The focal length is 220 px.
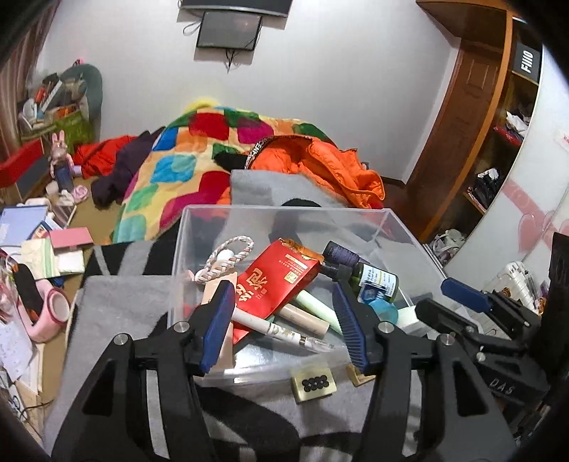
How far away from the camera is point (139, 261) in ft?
0.729

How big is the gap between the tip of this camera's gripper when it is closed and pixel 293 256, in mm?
92

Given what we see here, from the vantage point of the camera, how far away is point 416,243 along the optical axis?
0.743 feet

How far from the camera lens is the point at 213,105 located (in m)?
1.380

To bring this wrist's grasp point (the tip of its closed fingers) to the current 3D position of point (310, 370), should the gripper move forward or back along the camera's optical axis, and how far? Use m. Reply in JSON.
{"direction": "forward", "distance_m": 0.021}

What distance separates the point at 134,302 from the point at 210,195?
33.1 cm

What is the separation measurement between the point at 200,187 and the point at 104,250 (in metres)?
0.319

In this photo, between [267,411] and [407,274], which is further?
[407,274]

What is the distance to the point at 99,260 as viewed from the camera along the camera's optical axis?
0.635 feet

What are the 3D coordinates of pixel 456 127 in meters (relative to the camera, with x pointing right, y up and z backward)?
(1.651, 0.979, -1.440)

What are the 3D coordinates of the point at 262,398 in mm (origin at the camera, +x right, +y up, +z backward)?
(-18, -140, -141)

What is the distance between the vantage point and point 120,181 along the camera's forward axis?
0.603 m

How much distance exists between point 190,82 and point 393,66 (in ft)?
5.518

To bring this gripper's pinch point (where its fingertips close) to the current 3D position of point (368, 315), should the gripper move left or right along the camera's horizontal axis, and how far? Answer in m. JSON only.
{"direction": "right", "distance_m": 0.036}

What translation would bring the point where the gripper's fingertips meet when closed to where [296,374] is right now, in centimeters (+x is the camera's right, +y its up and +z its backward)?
(0.9, -7.7, -1.1)

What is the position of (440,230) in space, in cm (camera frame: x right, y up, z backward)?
(116.0, -0.5, -132.5)

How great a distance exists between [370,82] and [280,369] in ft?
6.666

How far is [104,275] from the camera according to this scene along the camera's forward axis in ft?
0.586

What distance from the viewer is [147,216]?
41.5 centimetres

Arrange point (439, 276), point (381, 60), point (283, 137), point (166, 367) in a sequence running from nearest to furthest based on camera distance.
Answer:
point (166, 367) → point (439, 276) → point (283, 137) → point (381, 60)

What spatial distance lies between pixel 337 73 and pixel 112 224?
5.799 ft

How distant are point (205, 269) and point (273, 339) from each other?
0.325 feet

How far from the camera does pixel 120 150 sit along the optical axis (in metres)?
0.673

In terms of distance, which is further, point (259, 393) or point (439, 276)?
point (439, 276)

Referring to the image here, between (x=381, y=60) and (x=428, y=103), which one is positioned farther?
(x=428, y=103)

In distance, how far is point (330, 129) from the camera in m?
1.741

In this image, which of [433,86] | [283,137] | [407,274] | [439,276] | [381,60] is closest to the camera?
[439,276]
